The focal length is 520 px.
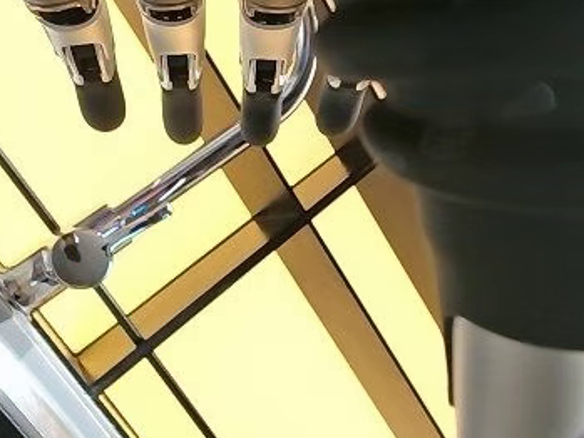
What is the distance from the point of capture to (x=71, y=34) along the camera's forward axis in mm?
124

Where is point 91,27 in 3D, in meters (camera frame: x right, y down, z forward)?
(-0.049, -0.047, 0.125)

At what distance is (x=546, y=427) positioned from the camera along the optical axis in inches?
2.61

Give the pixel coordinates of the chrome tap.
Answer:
[168, 184]

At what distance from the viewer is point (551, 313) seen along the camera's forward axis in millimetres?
59

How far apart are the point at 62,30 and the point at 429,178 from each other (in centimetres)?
10.2

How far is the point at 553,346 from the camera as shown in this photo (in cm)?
6.0

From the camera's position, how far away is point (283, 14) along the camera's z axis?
0.467ft

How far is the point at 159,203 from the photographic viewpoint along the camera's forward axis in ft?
1.384

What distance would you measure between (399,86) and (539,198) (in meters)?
0.018

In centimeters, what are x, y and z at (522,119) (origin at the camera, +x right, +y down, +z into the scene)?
(2.1, -0.9, 5.3)

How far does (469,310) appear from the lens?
6.4 centimetres

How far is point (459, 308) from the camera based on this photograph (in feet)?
0.213

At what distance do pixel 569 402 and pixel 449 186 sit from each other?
0.028 metres
